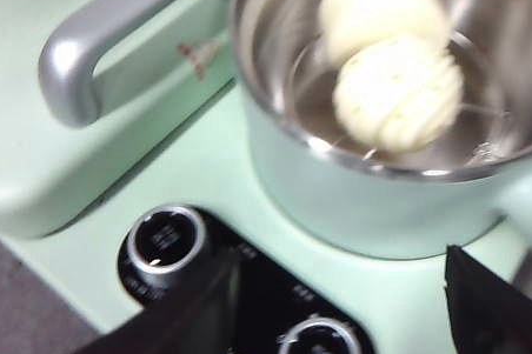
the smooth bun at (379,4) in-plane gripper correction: 1.7 cm to the right, 4.1 cm up
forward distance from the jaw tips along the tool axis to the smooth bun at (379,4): 15.0 cm
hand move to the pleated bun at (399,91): 2.4 cm to the right, 1.0 cm up, 11.1 cm forward
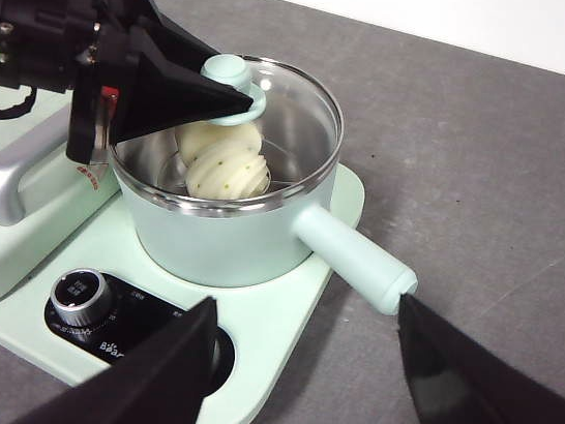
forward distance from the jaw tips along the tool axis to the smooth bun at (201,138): 22.7 cm
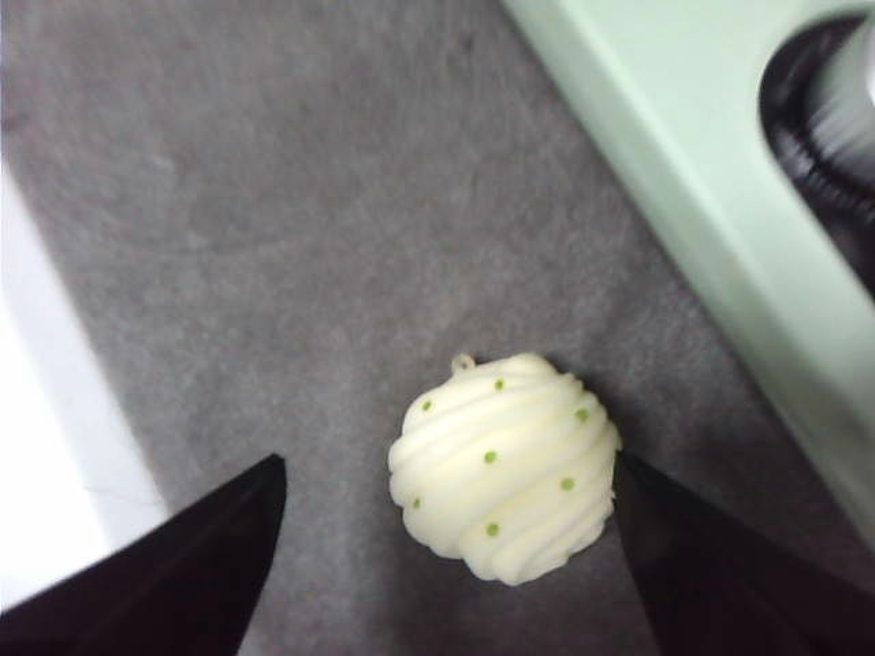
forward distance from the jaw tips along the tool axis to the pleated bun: 1.4 cm
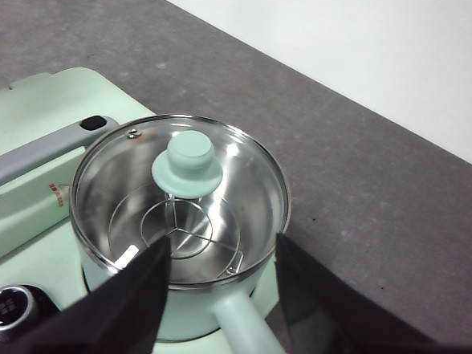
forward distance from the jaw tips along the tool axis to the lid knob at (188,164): 11.1 cm
